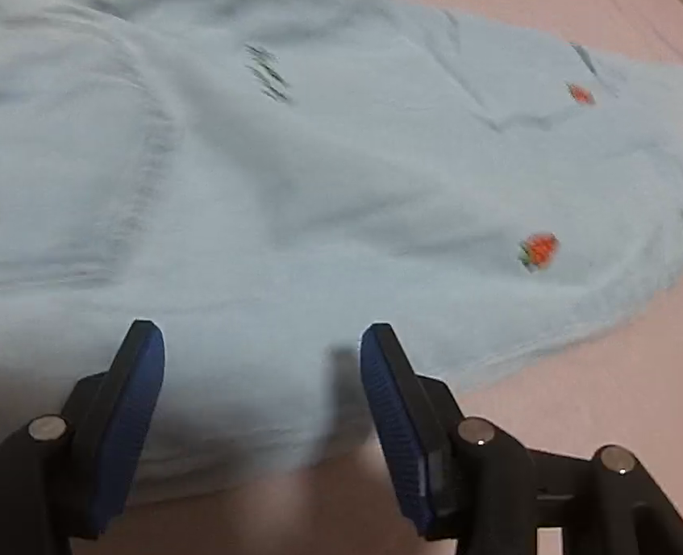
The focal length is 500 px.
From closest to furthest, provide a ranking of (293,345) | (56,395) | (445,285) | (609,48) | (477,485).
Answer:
(477,485)
(56,395)
(293,345)
(445,285)
(609,48)

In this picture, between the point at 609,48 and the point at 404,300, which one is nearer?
the point at 404,300

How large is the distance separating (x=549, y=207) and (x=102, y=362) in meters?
0.171

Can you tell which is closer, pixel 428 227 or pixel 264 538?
pixel 264 538

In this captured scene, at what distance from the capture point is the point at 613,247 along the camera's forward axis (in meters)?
0.196

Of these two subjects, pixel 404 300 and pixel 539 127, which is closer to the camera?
pixel 404 300

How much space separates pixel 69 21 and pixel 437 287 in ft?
0.509

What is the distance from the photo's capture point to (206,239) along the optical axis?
0.433 feet

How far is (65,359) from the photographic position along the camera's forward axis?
0.103 metres

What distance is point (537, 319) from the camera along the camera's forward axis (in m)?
0.163

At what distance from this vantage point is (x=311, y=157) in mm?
150

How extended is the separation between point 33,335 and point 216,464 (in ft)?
0.177

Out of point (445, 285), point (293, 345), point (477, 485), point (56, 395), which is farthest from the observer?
point (445, 285)

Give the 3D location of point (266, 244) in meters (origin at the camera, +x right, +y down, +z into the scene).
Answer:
(-0.021, -0.009, 0.138)

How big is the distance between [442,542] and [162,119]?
0.490 feet

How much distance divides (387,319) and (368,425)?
0.031 meters

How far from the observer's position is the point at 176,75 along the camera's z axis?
0.488ft

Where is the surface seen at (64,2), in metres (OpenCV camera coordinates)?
(-0.101, -0.100, 0.141)

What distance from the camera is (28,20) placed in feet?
0.433

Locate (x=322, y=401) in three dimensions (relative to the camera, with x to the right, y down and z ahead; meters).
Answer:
(-0.004, 0.032, 0.124)

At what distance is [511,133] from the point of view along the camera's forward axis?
8.28 inches

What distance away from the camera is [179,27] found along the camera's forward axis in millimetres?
162
